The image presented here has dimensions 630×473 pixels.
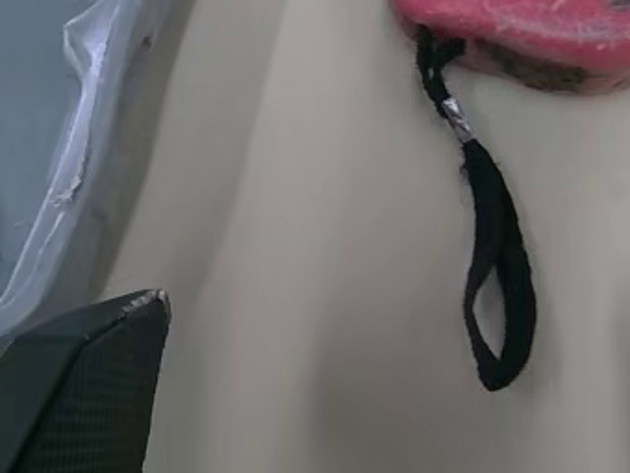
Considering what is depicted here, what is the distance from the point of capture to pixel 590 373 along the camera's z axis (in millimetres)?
122

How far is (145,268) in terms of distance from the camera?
14.2 cm

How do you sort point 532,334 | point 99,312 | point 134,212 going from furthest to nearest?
point 134,212 > point 532,334 > point 99,312

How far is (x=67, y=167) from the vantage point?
0.408 ft

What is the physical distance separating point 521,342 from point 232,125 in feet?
0.226

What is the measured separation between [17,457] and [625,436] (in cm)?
9.6

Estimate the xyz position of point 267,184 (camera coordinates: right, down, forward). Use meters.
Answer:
(-0.009, -0.010, 0.142)

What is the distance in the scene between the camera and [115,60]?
128mm

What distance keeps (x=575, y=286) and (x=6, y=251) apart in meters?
0.104

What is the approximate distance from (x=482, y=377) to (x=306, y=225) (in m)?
0.042

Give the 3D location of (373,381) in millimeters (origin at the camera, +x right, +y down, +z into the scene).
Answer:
(10, 25, 128)

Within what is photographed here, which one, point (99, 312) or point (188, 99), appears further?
point (188, 99)

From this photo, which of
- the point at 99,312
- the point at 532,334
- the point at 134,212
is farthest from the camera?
the point at 134,212

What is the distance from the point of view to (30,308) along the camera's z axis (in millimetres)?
118

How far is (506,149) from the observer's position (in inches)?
5.34

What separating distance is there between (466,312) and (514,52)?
0.047 metres

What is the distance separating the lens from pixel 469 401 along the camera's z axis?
12.4cm

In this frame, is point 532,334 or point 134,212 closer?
point 532,334

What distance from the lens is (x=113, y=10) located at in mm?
131

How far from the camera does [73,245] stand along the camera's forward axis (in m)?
0.124

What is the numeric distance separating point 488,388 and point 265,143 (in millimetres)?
62

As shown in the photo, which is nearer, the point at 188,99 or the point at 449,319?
the point at 449,319

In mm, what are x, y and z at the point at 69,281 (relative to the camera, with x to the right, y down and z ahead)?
(-42, 8, 127)
